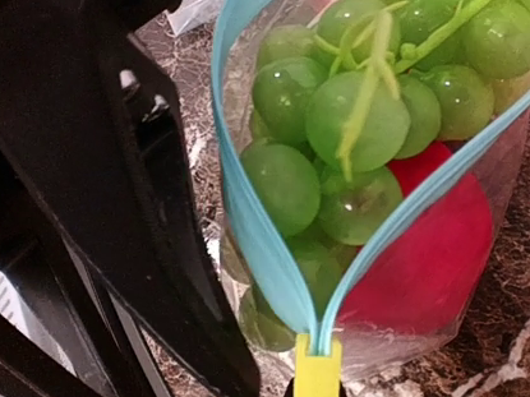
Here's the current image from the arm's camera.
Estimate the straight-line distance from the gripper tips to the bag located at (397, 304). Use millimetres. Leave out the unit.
29
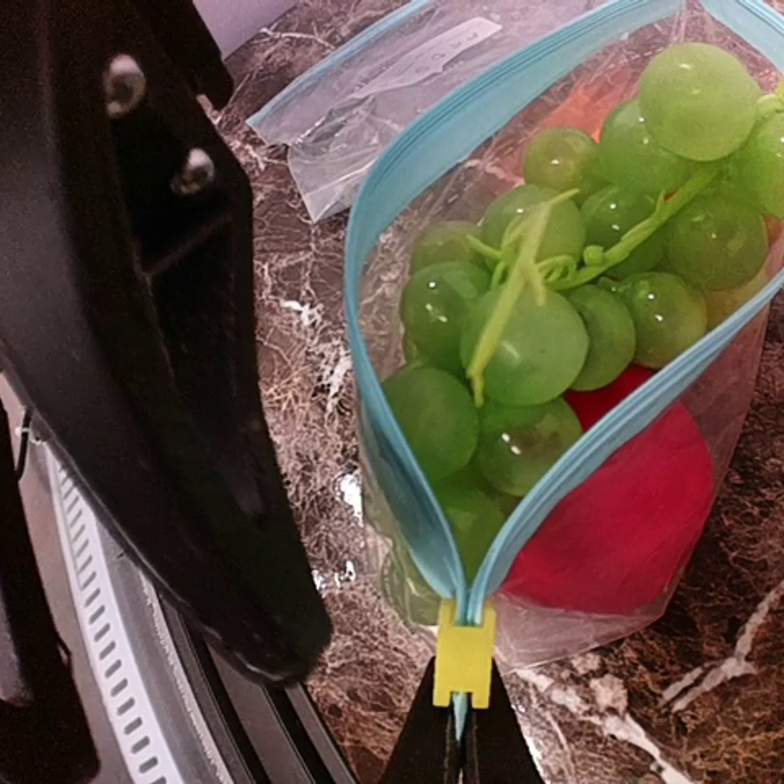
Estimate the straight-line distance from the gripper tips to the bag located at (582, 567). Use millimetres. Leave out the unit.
32
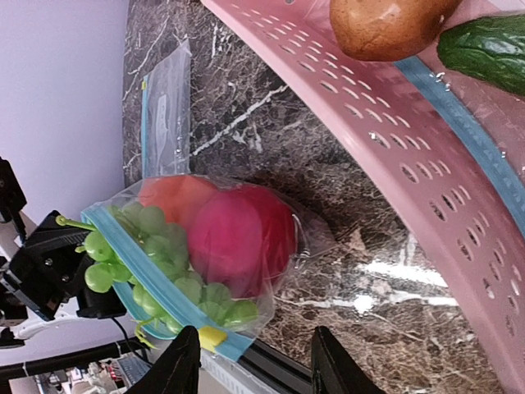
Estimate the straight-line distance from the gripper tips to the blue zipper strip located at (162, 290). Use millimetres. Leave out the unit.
65
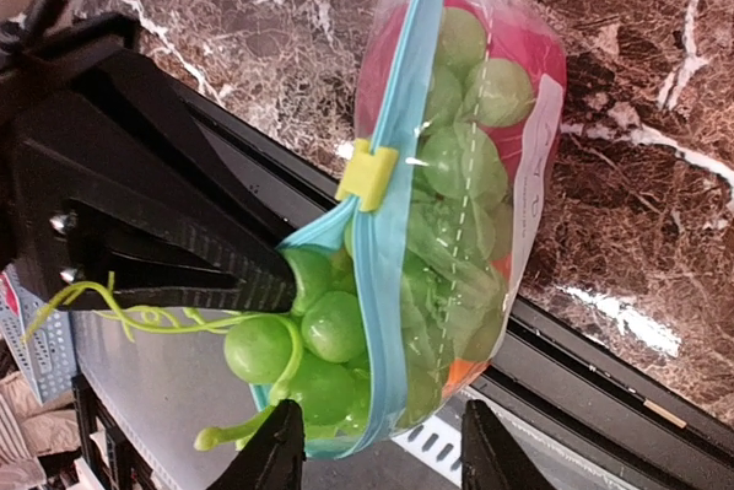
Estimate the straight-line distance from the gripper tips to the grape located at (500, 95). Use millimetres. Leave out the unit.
85
